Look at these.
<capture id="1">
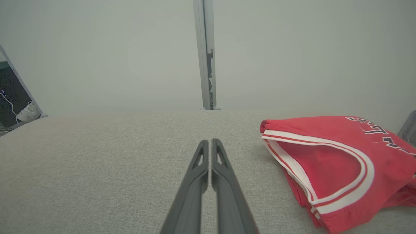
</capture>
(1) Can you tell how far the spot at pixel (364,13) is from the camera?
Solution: 0.540 m from the camera.
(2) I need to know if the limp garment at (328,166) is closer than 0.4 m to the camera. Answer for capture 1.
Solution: Yes
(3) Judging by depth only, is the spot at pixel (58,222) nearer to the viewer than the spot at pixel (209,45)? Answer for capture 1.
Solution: Yes
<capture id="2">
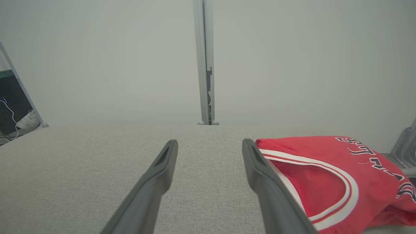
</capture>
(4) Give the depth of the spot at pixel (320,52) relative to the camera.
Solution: About 0.629 m.
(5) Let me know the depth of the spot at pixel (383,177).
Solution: 0.198 m, roughly.
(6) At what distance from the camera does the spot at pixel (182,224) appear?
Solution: Maybe 0.229 m.
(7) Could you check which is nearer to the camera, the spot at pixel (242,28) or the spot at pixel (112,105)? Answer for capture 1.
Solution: The nearer one is the spot at pixel (242,28).
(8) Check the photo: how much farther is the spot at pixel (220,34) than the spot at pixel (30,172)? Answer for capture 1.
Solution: by 0.329 m
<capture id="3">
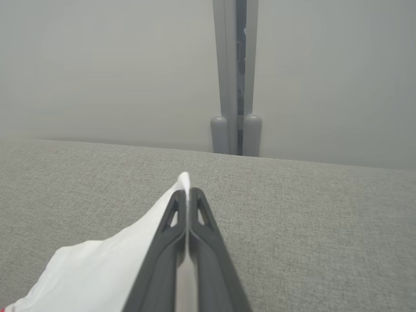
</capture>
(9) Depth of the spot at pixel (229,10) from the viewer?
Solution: 0.388 m.
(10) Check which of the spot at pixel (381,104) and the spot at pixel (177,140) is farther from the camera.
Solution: The spot at pixel (177,140).
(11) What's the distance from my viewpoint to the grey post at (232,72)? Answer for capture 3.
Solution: The depth is 0.456 m.
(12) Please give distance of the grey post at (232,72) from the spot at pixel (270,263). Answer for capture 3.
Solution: It's about 0.380 m.
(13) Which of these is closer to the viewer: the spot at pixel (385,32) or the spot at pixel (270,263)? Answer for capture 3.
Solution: The spot at pixel (270,263) is closer to the camera.
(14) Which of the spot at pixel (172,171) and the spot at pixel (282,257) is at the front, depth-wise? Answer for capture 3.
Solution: The spot at pixel (282,257) is nearer the lens.
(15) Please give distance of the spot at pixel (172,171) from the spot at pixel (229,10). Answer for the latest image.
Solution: Roughly 0.296 m.
